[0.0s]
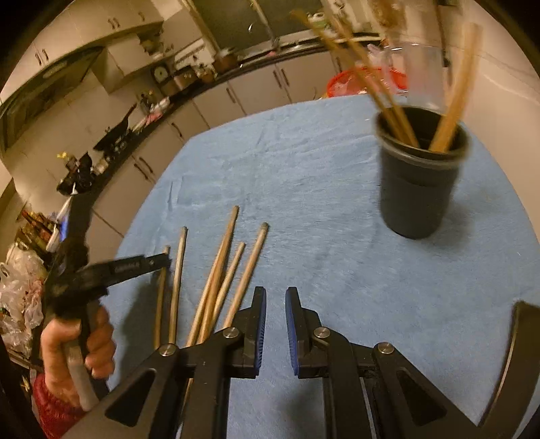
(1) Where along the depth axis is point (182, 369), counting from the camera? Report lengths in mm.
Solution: Approximately 62 mm.
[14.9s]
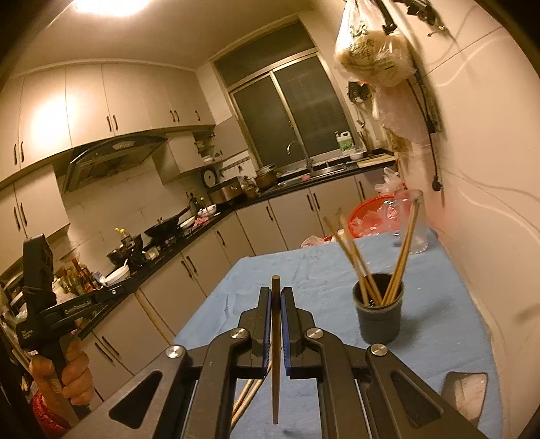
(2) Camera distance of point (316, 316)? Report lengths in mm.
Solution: Approximately 406 mm.
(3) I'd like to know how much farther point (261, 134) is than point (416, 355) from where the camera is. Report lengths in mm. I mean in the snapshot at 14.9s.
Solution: Approximately 1866 mm.
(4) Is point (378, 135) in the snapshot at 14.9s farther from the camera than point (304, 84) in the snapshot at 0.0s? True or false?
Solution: True.
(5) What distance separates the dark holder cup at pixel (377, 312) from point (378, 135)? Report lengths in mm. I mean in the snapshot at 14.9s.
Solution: Approximately 1709 mm.
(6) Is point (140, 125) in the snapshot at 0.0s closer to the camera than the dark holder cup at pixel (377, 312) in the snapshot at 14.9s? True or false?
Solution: False.
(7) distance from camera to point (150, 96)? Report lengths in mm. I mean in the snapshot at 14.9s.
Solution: Approximately 1251 mm.
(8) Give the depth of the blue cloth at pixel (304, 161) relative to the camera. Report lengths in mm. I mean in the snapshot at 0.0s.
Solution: Approximately 282 mm.
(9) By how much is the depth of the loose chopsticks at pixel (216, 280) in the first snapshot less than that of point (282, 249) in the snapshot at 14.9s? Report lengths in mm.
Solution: 1700 mm.
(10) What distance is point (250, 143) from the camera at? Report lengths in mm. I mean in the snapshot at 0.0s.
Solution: Approximately 374 mm.
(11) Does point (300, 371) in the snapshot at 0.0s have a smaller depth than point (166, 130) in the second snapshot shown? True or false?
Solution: True.
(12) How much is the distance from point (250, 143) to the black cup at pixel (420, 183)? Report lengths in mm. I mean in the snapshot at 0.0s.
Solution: Approximately 332 mm.
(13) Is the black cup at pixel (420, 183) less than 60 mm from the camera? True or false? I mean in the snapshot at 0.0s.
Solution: False.
